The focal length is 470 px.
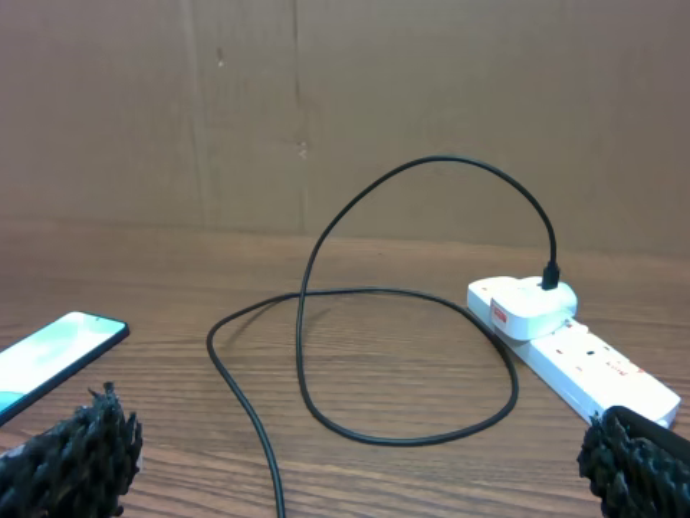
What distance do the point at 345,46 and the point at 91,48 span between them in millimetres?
331

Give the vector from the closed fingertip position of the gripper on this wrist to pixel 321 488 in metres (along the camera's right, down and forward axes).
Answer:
(-0.020, 0.108, 0.196)

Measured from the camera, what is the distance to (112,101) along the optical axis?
635mm

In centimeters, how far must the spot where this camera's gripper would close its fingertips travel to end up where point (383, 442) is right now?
24.4

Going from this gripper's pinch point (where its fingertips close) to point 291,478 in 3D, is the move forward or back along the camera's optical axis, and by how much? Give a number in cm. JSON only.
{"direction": "forward", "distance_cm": 20.4}

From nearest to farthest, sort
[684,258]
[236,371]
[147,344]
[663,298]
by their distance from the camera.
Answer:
[236,371], [147,344], [663,298], [684,258]

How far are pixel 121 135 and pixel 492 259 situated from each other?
1.718ft

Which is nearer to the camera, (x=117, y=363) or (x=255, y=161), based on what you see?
(x=117, y=363)

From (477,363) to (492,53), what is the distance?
1.167ft

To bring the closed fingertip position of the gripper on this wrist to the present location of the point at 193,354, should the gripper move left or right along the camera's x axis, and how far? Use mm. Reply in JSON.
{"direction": "left", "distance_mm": 138}

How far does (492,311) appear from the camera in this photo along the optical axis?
398 millimetres

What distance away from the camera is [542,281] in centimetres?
38.8

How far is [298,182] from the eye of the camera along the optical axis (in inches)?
24.96

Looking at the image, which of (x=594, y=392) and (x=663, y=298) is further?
(x=663, y=298)

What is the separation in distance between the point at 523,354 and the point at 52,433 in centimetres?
37.4

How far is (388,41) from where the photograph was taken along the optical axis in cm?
54.2

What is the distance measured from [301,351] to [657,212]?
47.9 centimetres

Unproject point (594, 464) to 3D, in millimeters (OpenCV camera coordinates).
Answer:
(53, 44, 96)

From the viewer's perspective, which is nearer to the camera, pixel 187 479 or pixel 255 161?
pixel 187 479

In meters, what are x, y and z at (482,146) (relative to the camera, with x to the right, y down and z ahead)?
(0.171, -0.140, 0.570)

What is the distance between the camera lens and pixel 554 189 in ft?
1.885

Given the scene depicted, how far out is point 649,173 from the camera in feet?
1.789

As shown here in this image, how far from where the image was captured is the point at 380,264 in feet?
1.862

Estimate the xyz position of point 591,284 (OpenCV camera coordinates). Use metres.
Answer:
(0.280, 0.029, 0.510)

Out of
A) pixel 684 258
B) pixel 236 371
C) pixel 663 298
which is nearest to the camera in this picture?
pixel 236 371

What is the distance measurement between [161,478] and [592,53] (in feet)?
1.901

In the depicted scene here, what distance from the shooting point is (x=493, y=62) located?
529mm
